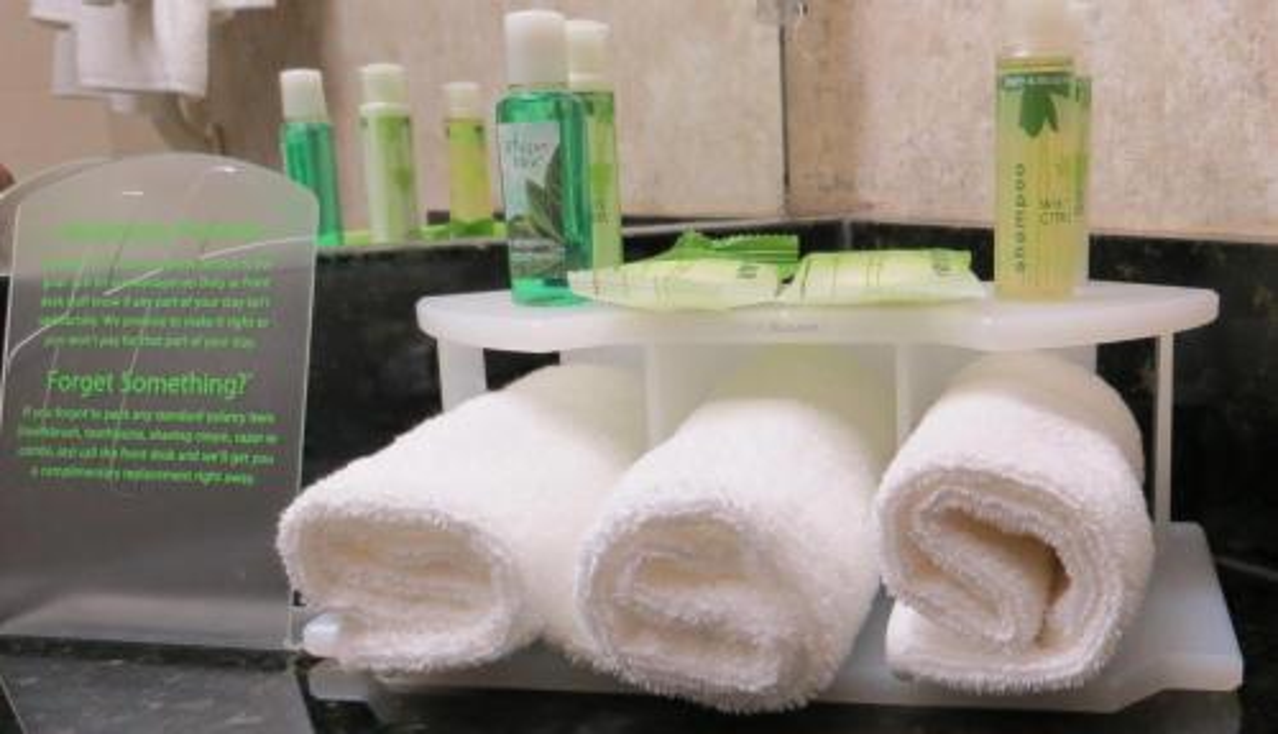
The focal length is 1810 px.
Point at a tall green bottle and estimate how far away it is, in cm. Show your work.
Pixel: (543, 162)
Endpoints: (535, 11), (550, 303)
Size in pixels = √((550 − 535)² + (303 − 11)²) = 292 px
Real size ≈ 9.9 cm
Distance from the camera = focal length × real size ÷ size in pixels = 1810 × 9.9 ÷ 292 = 61.4 cm
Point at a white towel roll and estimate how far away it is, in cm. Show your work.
Pixel: (463, 523)
Endpoints: (333, 643), (640, 390)
Size in pixels = √((640 − 333)² + (643 − 390)²) = 398 px
Real size ≈ 11.8 cm
Distance from the camera = focal length × real size ÷ size in pixels = 1810 × 11.8 ÷ 398 = 53.7 cm
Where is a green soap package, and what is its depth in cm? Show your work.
Pixel: (696, 274)
Endpoints: (573, 290), (796, 262)
Size in pixels = √((796 − 573)² + (290 − 262)²) = 225 px
Real size ≈ 7.4 cm
Distance from the camera = focal length × real size ÷ size in pixels = 1810 × 7.4 ÷ 225 = 59.5 cm
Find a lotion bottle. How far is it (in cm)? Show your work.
Pixel: (596, 134)
Endpoints: (586, 21), (612, 264)
Size in pixels = √((612 − 586)² + (264 − 21)²) = 244 px
Real size ≈ 8.9 cm
Distance from the camera = focal length × real size ÷ size in pixels = 1810 × 8.9 ÷ 244 = 66.0 cm
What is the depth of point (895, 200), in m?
0.773
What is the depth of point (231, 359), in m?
0.621
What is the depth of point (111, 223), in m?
0.644
